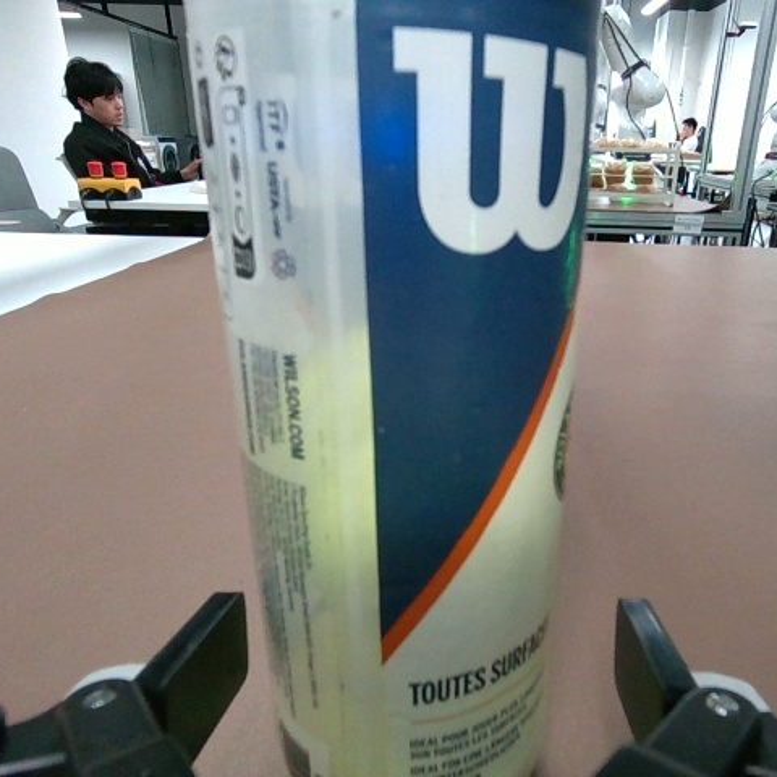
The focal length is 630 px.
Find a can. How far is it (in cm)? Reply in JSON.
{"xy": [395, 152], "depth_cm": 9.2}
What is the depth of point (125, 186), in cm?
173.7
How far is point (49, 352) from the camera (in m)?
0.539
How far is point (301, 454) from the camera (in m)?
0.113
